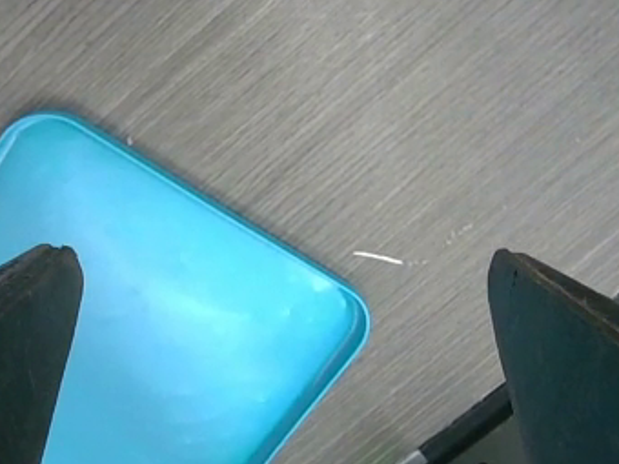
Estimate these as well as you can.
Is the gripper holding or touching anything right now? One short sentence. The gripper is open and doesn't appear to be holding anything.
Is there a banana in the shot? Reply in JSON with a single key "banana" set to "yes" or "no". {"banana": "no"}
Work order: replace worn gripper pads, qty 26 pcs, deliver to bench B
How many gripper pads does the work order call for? 26 pcs
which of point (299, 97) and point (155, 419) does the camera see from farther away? point (155, 419)
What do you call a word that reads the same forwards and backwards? A palindrome
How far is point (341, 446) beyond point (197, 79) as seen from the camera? 0.079 metres
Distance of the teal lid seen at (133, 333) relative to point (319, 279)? 0.089 metres
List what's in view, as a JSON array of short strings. ["blue tray-like object with a raised rim", "grey wood-grain surface", "two dark gripper fingers", "black bar-like object at the bottom edge", "thin white mark on the surface"]
